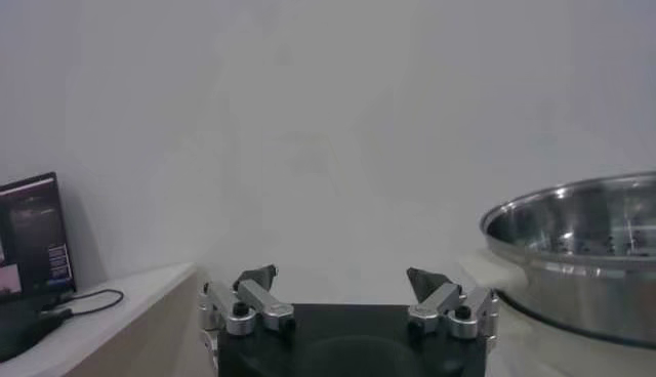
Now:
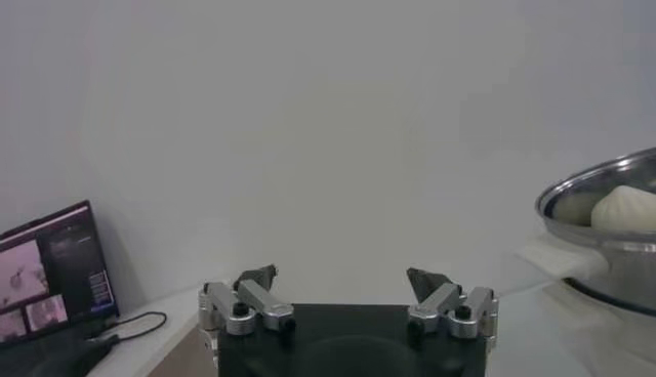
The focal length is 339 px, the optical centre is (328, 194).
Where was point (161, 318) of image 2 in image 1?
[117, 296]
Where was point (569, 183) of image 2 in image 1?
[513, 205]
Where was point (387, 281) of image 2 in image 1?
[346, 280]
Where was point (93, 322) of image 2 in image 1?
[48, 295]
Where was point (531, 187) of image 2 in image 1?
[487, 205]
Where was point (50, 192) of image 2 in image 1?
[15, 159]
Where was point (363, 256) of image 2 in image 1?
[325, 254]
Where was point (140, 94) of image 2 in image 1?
[121, 72]
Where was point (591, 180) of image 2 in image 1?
[532, 204]
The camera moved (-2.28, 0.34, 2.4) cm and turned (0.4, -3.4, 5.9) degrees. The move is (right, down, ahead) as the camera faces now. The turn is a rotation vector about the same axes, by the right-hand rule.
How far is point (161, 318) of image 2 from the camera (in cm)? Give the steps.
In image 1: (117, 296)
Lens distortion: small
Corrected for the turn = (117, 296) rotated by (-0.4, 3.4, -5.9) degrees = (155, 315)
Parallax in x = 155 − 161 = -6 px, too small to triangulate
Estimated depth ≈ 60.7 cm
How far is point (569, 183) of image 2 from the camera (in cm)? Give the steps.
In image 1: (513, 205)
Lens distortion: small
Corrected for the turn = (513, 205) rotated by (-0.4, 3.4, -5.9) degrees = (540, 187)
Parallax in x = 540 − 569 = -29 px
Pixels from centre = 540 − 328 = 212 px
Depth = (focal length × move right − pixels from centre × move ahead) ÷ parallax = (339 × (-2.28) − 212 × 2.4) ÷ (-29) = (-772.92 − 508.8) ÷ (-29) = -1281.72 ÷ (-29) = 44.2 cm
